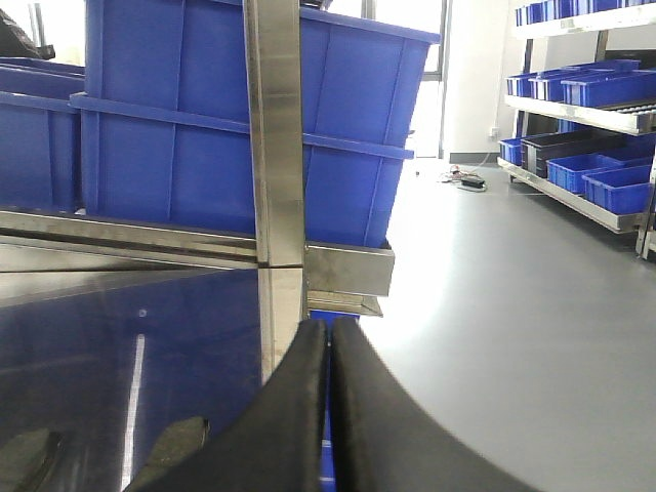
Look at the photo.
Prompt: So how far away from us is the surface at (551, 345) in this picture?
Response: 217.2 centimeters

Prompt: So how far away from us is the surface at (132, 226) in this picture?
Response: 69.5 centimeters

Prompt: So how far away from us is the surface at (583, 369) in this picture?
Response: 201.0 centimeters

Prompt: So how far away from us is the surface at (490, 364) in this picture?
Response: 205.2 centimeters

